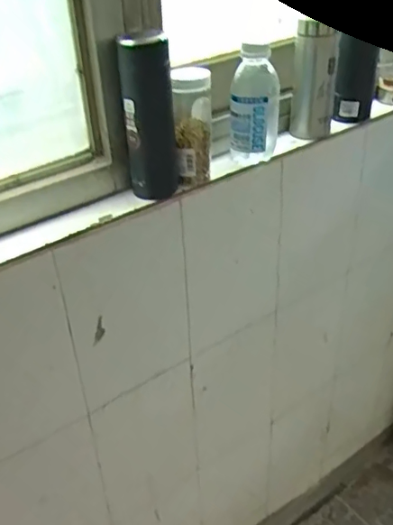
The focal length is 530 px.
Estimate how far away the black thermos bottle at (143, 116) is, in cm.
70.3
